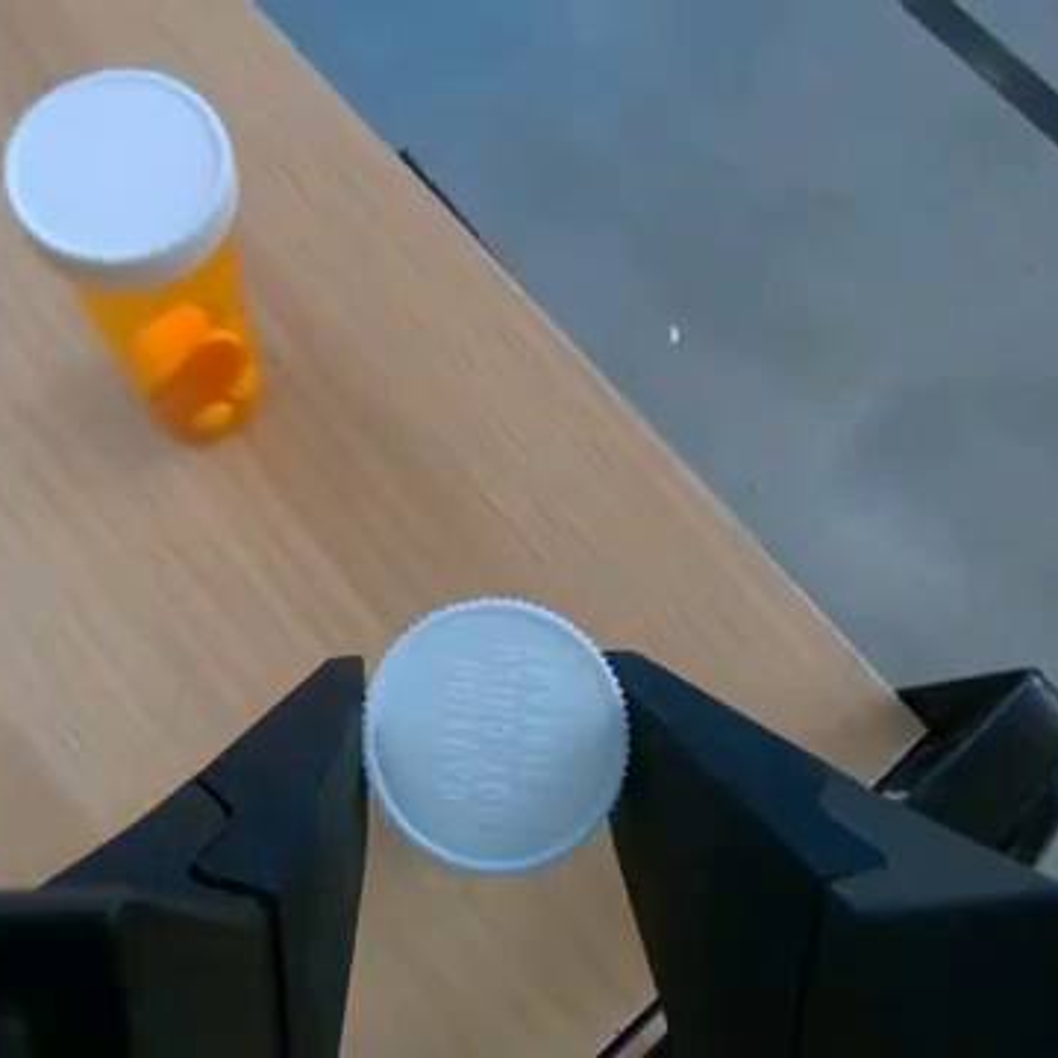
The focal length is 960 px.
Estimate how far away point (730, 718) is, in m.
0.087
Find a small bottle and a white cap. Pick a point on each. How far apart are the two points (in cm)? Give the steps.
Small bottle: pixel (121, 151), depth ≈ 10.9 cm
White cap: pixel (492, 695), depth ≈ 9.4 cm
Gap across the image ≈ 7.2 cm
Depth gap = 10.9 - 9.4 = 1.5 cm
Distance = √(gap across the image² + depth gap²) = √(7.2² + 1.5²) = 7.4 cm
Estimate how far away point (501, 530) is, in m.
0.165
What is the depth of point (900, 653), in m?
1.202
